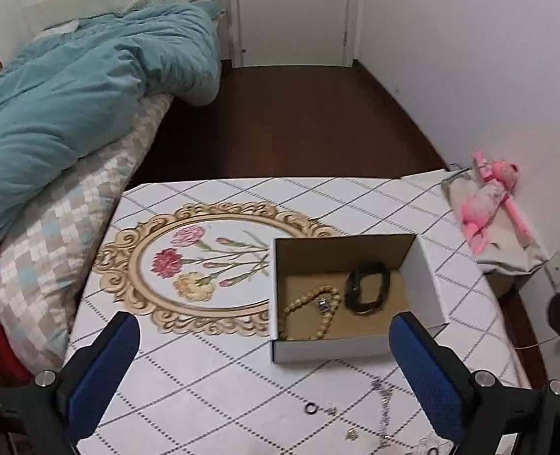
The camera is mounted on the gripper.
The point at [397, 53] appears at a camera distance of 142 cm.
The point at [317, 202] lies at roughly 47 cm from the camera.
The point at [355, 42] sits 197 cm from the camera.
The straight-line distance between the point at [364, 282] and the point at [256, 13] is 211 cm.
Seen from the camera, the point at [249, 77] lies at a depth of 194 cm.
